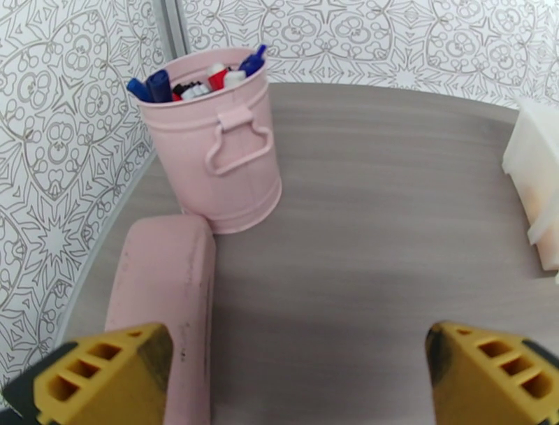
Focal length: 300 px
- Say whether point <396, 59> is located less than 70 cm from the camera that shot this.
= Yes.
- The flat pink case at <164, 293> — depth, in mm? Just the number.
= 159
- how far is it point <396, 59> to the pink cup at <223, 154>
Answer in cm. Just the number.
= 33.2
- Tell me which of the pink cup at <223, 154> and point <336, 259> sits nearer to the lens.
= pink cup at <223, 154>
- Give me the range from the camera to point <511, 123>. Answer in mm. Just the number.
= 317
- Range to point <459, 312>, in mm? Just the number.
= 163
